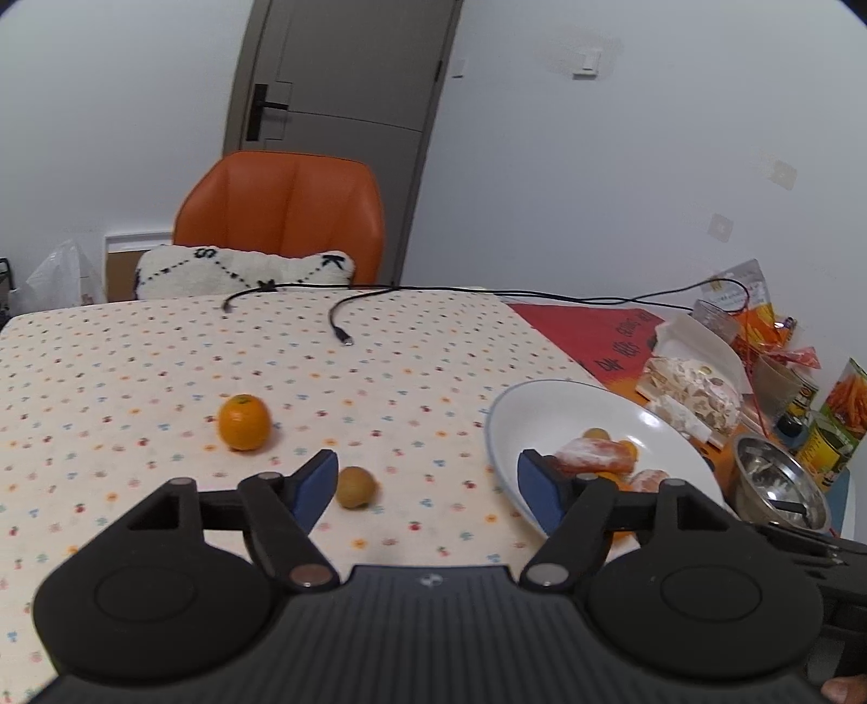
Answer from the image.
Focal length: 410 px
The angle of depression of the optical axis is 27 degrees.
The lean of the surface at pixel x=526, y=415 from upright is 49 degrees.
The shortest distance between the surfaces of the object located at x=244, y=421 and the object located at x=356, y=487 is 6 cm.
